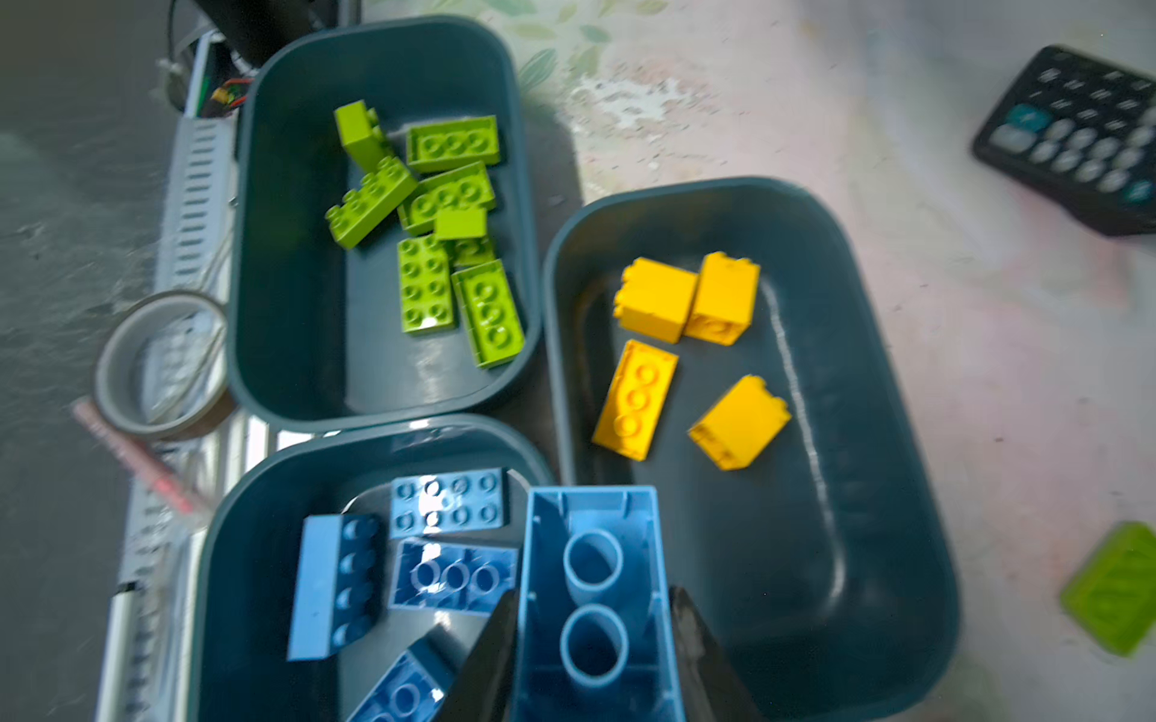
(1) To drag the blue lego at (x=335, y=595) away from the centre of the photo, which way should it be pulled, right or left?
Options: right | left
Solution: left
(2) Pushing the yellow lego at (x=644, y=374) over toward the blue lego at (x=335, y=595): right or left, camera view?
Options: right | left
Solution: left
